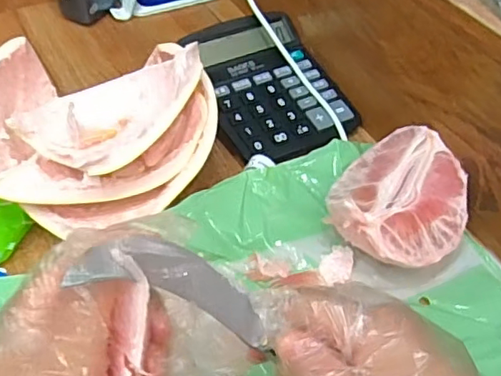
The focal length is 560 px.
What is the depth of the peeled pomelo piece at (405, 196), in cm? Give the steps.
Endpoints: (408, 125), (408, 268)
Real size ≈ 10.3 cm
Size in the image = 268 - 125 = 143 px
Depth = focal length · real size / size in the image = 560 · 10.3 / 143 = 40.3 cm
